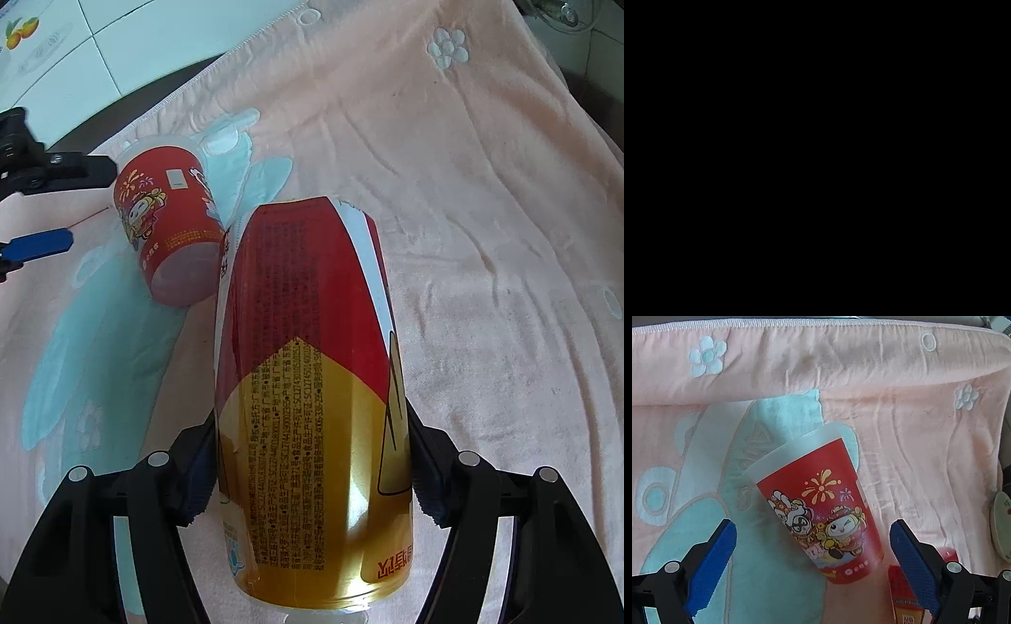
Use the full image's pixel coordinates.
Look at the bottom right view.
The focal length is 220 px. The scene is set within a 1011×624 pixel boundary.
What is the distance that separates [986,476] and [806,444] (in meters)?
0.424

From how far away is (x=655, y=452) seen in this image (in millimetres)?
158

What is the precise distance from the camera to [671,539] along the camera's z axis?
0.141 meters

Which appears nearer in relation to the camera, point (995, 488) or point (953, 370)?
point (953, 370)

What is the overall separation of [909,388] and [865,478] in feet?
0.462

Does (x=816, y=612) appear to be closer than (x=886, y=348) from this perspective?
Yes

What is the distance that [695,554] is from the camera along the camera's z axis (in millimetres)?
76

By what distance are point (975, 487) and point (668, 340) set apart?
1.752 ft

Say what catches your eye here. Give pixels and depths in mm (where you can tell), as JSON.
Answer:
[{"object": "small white plate", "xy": [1005, 525]}, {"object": "red cartoon-printed plastic cup", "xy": [822, 507], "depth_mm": 142}]

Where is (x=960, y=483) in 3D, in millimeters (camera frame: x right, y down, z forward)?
(258, 26, 343)

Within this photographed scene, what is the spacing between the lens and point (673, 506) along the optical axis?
152 millimetres

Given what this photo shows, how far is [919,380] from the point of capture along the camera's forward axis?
0.719 ft

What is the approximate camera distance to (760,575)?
0.164 metres

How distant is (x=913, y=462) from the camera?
0.309 metres

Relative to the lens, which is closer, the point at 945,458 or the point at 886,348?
the point at 886,348

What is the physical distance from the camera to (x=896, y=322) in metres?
0.193

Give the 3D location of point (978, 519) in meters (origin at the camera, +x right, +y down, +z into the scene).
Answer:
(0.318, 0.102, 0.346)

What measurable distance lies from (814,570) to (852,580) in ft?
0.151
